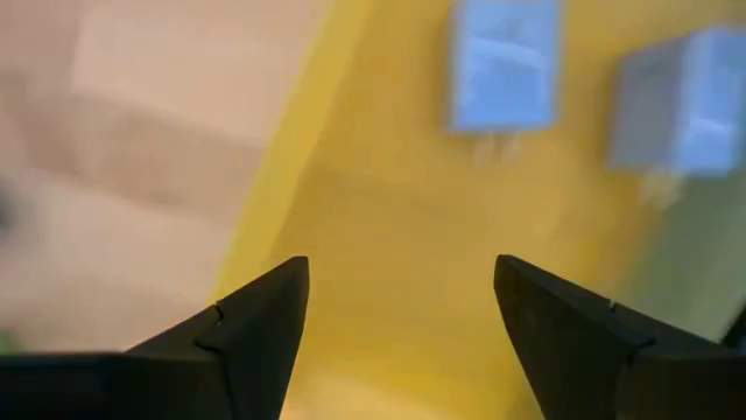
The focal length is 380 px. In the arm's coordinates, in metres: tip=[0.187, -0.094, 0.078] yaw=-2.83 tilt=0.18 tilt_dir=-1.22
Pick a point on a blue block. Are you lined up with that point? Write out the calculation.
Blue block: pixel (680, 132)
Where the gripper would land: (394, 214)
Offset right in the image ≈ 0.110 m
Offset up in the image ≈ 0.042 m
Image right, in the arm's axes = (cos(yaw), sin(yaw)) = (cos(-2.83), sin(-2.83)) = (-0.952, -0.307)
Image up, in the arm's axes = (-sin(yaw), cos(yaw)) = (0.307, -0.952)
Move = offset right × image right + offset up × image up = 0.110 × (-0.952, -0.307) + 0.042 × (0.307, -0.952) = (-0.092, -0.074) m
New position = tip + move = (0.187, -0.094) + (-0.092, -0.074) = (0.095, -0.168) m
Length of the move = √((-0.092)² + (-0.074)²) = 0.118 m
Lined up (within 0.02 m)? 0.118 ≥ 0.02, so no
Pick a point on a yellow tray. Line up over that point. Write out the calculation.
Yellow tray: pixel (374, 200)
Where the gripper would land: (394, 214)
Offset right in the image ≈ -0.011 m
Offset up in the image ≈ 0.008 m
Image right, in the arm's axes = (cos(yaw), sin(yaw)) = (cos(-2.83), sin(-2.83)) = (-0.952, -0.307)
Image up, in the arm's axes = (-sin(yaw), cos(yaw)) = (0.307, -0.952)
Move = offset right × image right + offset up × image up = -0.011 × (-0.952, -0.307) + 0.008 × (0.307, -0.952) = (0.013, -0.004) m
New position = tip + move = (0.187, -0.094) + (0.013, -0.004) = (0.200, -0.098) m
Length of the move = √(0.013² + (-0.004)²) = 0.014 m
Lined up to begin with (within 0.02 m)? 0.014 < 0.02, so yes
